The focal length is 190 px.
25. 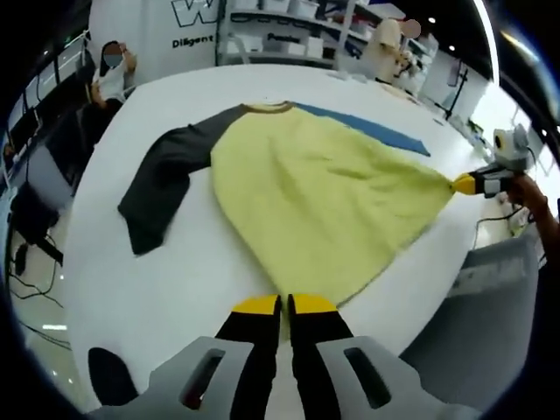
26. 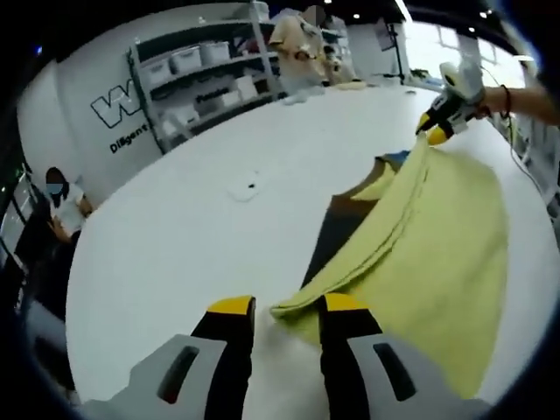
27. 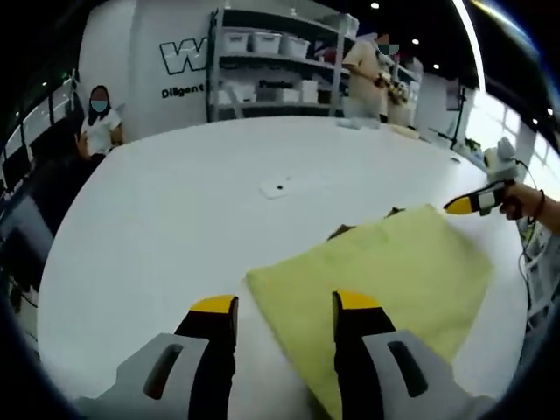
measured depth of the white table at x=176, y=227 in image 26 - 9.1 inches.
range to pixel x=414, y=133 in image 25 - 20.2 inches.
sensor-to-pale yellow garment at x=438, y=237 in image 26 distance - 5.0 inches.
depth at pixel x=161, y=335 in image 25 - 4.7 inches.
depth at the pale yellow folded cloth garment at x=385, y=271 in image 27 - 7.0 inches.
